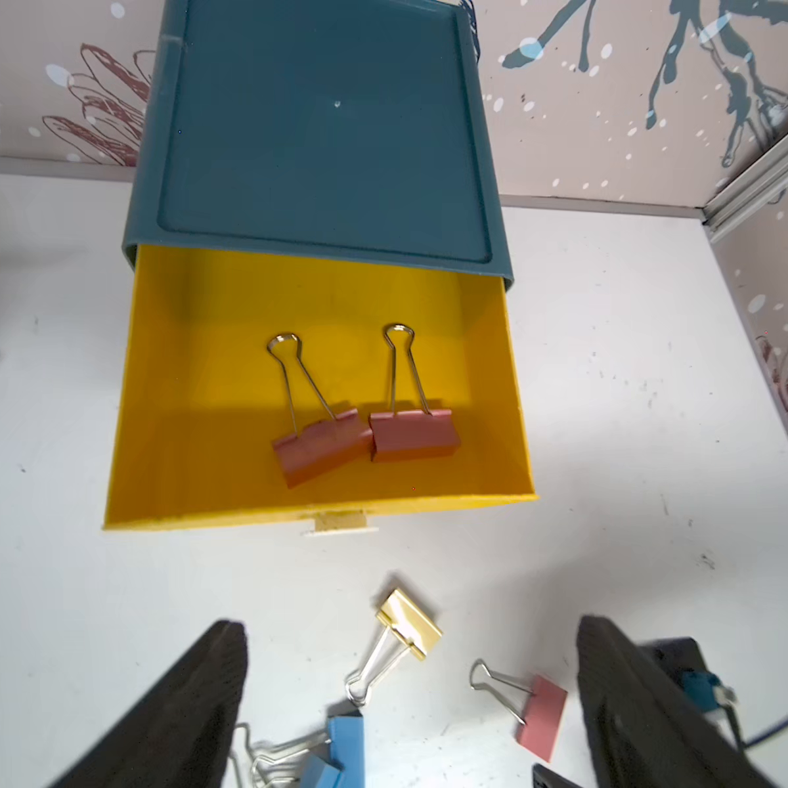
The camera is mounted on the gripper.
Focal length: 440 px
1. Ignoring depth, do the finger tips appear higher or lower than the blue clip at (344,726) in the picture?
higher
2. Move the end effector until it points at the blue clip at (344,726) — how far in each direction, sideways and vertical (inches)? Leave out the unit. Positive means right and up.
-2.0, -10.7
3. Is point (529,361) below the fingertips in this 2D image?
no
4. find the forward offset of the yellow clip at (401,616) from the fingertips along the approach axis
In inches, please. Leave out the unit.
7.1
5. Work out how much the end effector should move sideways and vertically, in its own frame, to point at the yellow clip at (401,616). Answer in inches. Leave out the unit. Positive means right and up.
-0.4, -9.3
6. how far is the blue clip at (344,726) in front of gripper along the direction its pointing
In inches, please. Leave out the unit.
4.9
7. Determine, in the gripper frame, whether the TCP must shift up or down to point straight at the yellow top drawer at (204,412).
down
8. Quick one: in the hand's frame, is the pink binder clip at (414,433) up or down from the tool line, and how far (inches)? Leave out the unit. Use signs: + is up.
-2.0
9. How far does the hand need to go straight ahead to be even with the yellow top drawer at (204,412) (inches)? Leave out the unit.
5.8
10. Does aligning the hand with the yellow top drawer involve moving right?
no
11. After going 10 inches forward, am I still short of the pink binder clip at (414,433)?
no
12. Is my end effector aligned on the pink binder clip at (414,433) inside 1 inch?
no
